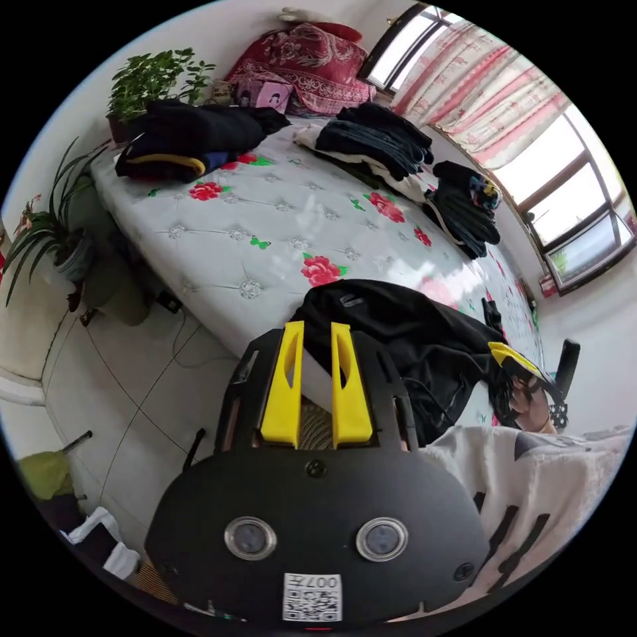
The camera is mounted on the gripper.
Would the spot at pixel [384, 396] be more than 16 cm from the camera in this shot? no
Say how far the spot at pixel [419, 190] is from the spot at pixel [208, 293]. No need to be exact. 81 cm
Depth-wise, the spot at pixel [162, 401] or the spot at pixel [235, 212]: which comes first? the spot at pixel [235, 212]
Which one is closer up, the spot at pixel [172, 352] or the spot at pixel [180, 251]? the spot at pixel [180, 251]
Based on this photo, what's the distance between the spot at pixel [235, 212] and the spot at pixel [180, 251]? No need to be exact. 13 cm
Need to know if the spot at pixel [419, 190] is further from the camera than the spot at pixel [208, 293]. yes
How far off is the spot at pixel [384, 396] from the spot at pixel [172, 352]? No need to be exact. 106 cm
